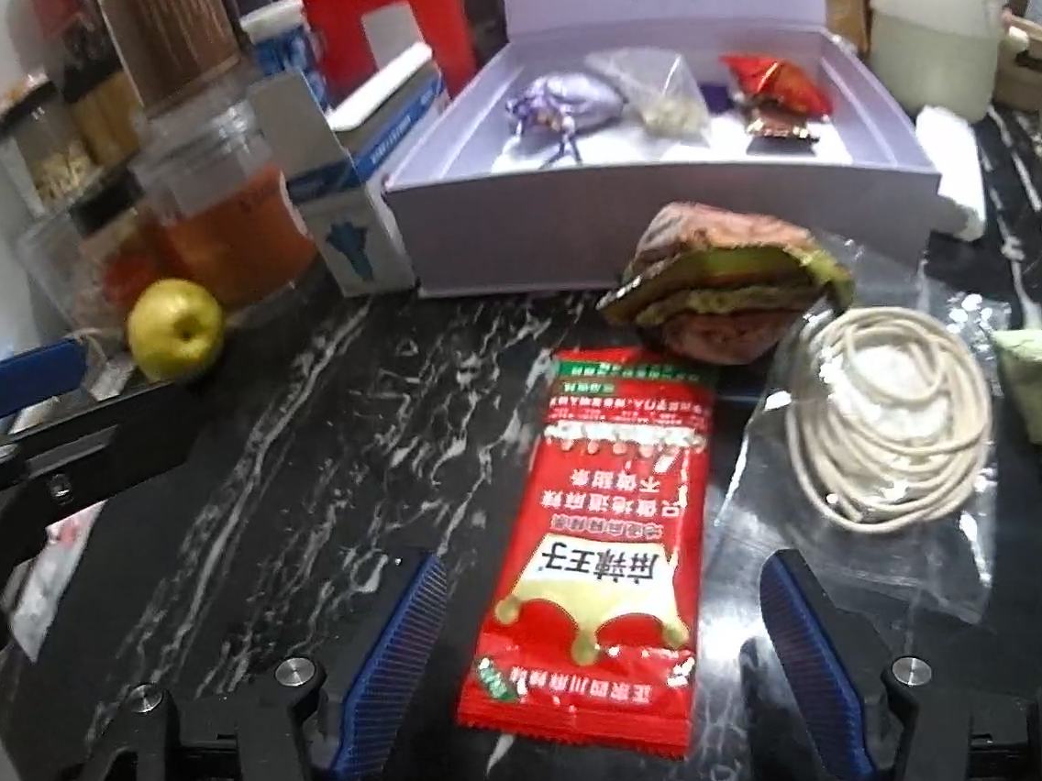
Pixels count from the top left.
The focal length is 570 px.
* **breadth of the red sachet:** 54 mm
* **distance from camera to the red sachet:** 152 mm
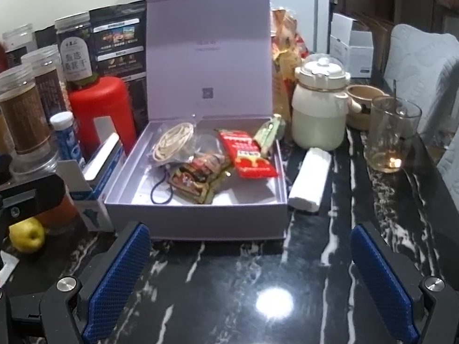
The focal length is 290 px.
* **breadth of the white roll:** 44 mm
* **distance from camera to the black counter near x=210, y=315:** 251 mm
